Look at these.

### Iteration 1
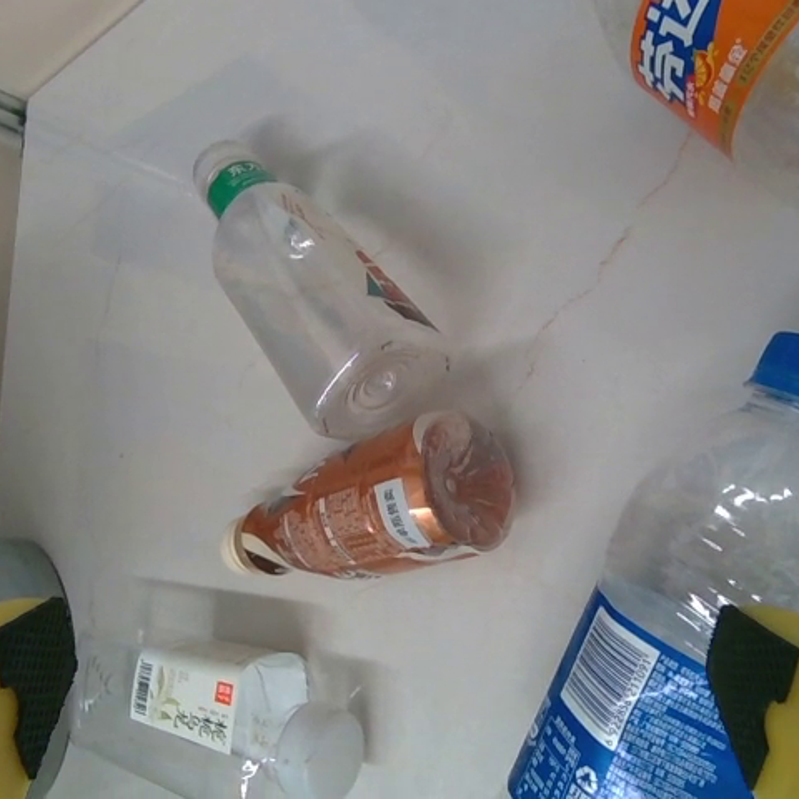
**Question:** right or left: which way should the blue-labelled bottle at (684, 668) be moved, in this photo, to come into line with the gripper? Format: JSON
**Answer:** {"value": "left"}

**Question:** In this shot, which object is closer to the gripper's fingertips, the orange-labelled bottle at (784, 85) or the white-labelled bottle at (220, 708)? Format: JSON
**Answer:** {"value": "orange-labelled bottle"}

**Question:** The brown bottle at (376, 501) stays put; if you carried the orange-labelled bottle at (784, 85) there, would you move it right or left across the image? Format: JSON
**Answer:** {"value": "left"}

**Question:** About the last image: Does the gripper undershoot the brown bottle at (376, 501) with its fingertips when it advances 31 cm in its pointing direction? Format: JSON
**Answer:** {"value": false}

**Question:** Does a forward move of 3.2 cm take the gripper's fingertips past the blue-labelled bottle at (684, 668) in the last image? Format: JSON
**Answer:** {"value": false}


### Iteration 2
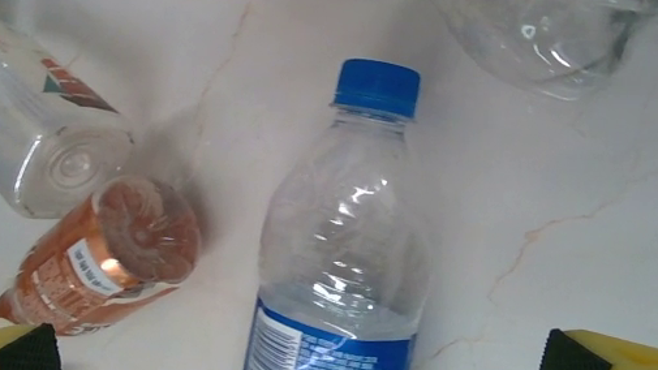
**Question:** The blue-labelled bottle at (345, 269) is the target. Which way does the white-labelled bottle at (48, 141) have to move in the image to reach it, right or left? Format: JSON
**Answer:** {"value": "right"}


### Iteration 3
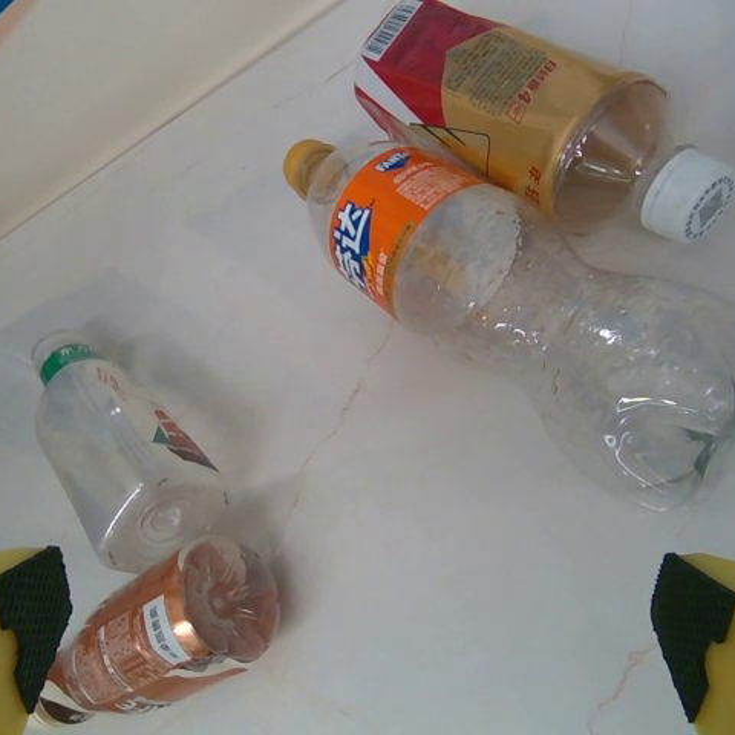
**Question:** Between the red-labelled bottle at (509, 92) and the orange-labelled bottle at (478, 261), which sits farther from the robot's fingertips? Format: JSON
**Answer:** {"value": "red-labelled bottle"}

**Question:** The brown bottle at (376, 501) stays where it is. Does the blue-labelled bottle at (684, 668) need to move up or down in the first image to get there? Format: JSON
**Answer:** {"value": "up"}

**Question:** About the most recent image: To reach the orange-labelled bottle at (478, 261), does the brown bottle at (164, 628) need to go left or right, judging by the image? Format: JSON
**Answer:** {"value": "right"}

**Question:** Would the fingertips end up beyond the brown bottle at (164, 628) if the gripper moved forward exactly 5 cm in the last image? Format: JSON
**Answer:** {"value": false}

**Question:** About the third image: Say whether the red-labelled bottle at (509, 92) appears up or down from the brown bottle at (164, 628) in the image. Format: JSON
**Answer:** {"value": "up"}

